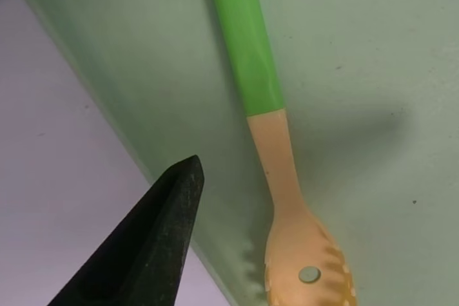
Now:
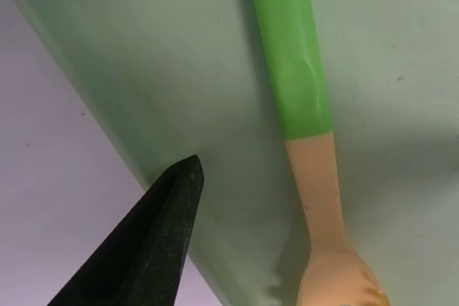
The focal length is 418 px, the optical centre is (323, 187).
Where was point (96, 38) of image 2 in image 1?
[95, 44]
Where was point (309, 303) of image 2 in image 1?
[277, 264]
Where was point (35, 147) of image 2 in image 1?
[45, 136]
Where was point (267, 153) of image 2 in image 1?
[235, 133]
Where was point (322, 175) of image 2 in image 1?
[278, 145]
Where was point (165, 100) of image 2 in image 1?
[151, 92]
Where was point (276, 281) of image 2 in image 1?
[250, 247]
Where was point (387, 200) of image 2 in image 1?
[338, 170]
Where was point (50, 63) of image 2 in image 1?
[59, 66]
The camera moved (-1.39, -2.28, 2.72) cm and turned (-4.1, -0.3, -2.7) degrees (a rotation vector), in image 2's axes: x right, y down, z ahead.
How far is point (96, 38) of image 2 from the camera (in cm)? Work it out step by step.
Same point in image 1: (95, 44)
Lens distortion: small
Corrected for the turn = (95, 44) rotated by (4.1, 0.3, 2.7) degrees = (99, -1)
Disparity in y = -1 − 38 = -39 px
Pixels from centre = -1 − 187 = -188 px
Depth = (focal length × move down − pixels from centre × move ahead) ÷ disparity = (418 × (-2.28) − (-188) × 2.72) ÷ (-39) = (-953.04 − (-511.36)) ÷ (-39) = -441.68 ÷ (-39) = 11.3 cm
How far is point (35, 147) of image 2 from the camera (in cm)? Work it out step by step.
Same point in image 1: (45, 136)
Lens distortion: small
Corrected for the turn = (45, 136) rotated by (4.1, 0.3, 2.7) degrees = (48, 92)
Disparity in y = 92 − 147 = -55 px
Pixels from centre = 92 − 187 = -95 px
Depth = (focal length × move down − pixels from centre × move ahead) ÷ disparity = (418 × (-2.28) − (-95) × 2.72) ÷ (-55) = (-953.04 − (-258.4)) ÷ (-55) = -694.64 ÷ (-55) = 12.6 cm
